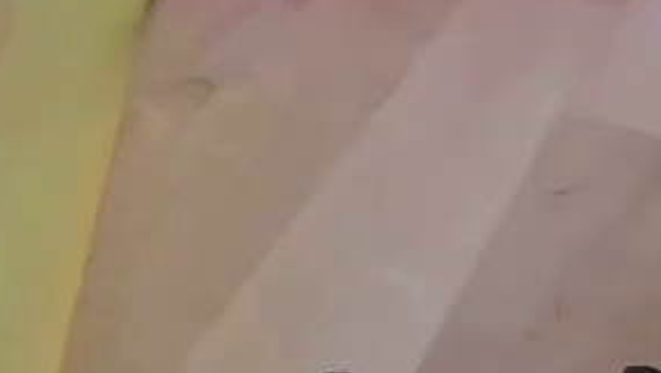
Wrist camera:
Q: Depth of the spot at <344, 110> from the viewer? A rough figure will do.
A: Looks like 8 in.
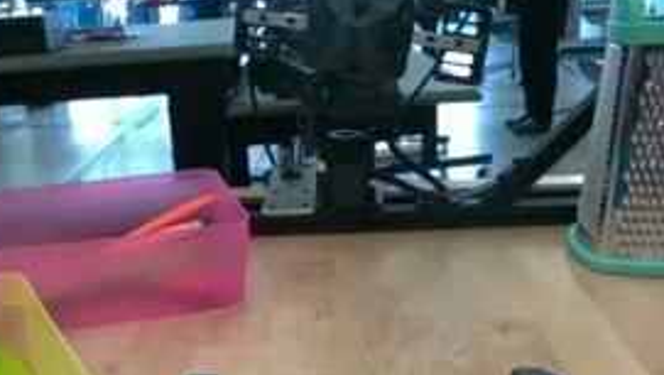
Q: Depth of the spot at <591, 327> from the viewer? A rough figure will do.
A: Looks like 21 in.
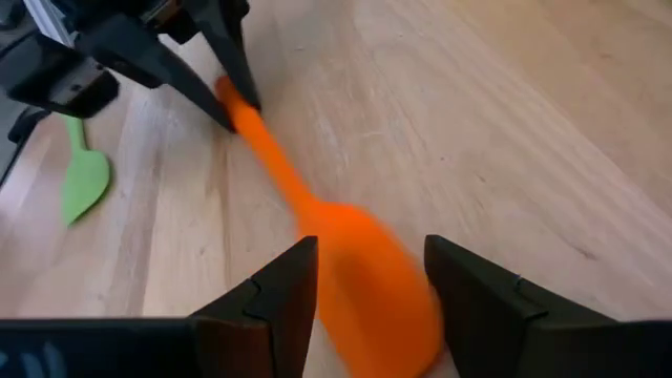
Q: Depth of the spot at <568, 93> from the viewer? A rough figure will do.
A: Looks like 5 in.
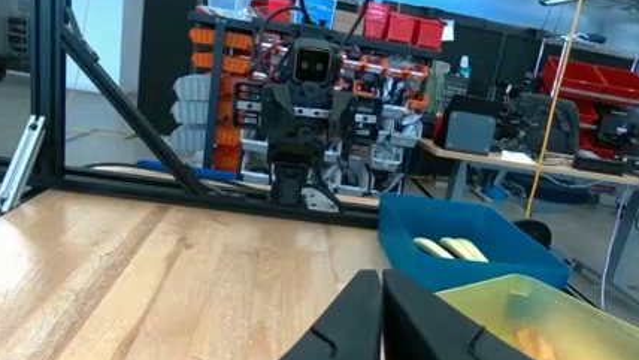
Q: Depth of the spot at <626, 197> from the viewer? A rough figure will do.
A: Looks like 113 in.
